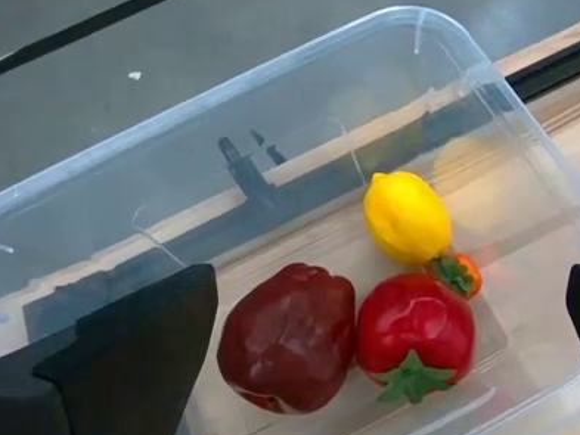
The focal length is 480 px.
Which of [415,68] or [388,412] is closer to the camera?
[415,68]

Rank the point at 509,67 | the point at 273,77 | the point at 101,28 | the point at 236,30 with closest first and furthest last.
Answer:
the point at 273,77 < the point at 509,67 < the point at 236,30 < the point at 101,28

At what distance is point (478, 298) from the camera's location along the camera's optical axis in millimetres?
307

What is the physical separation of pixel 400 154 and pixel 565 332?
0.535 ft

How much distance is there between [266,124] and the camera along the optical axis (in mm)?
253

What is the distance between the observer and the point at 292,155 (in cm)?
29.5

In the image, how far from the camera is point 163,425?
3.50 inches

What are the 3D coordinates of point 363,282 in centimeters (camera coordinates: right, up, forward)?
(5.2, -4.5, 32.8)

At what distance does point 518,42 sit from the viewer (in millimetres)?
1305

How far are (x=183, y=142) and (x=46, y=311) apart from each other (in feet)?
0.421

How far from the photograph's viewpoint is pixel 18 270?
25.4cm

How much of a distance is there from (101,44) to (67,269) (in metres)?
1.582

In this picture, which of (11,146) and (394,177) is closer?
(394,177)

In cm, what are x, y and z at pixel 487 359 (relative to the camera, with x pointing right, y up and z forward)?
(12.6, -9.1, 29.3)

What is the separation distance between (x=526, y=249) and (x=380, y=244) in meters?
0.103

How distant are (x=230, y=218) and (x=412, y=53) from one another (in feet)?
0.571

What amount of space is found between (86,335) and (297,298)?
0.201 m

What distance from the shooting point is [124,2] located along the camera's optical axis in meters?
1.709

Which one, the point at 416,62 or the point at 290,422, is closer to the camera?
the point at 416,62

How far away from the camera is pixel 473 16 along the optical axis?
1.368 m

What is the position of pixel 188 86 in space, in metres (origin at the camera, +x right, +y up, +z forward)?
(-0.309, 0.408, 1.525)

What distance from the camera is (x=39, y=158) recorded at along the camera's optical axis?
155.9 cm

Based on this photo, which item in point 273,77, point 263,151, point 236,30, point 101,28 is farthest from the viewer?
point 101,28
